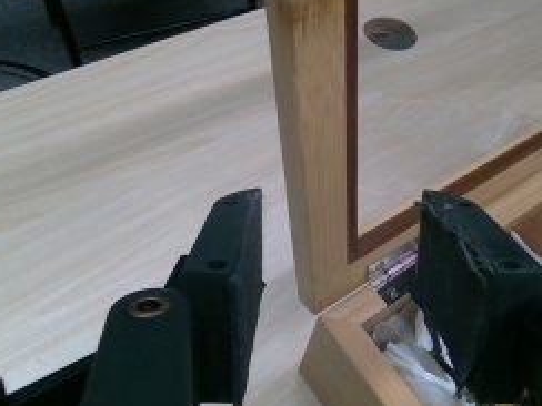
Can you tell me which is farther away, the point at 176,373 or the point at 329,27? the point at 329,27
Is the point at 354,296 nearer the camera than the point at 314,194, or is it the reverse? the point at 314,194
Report the depth difference of the point at 112,200 with respect to the point at 396,296. 10.7 cm
How far from the camera would you say the point at 314,256 is? 17.8 cm
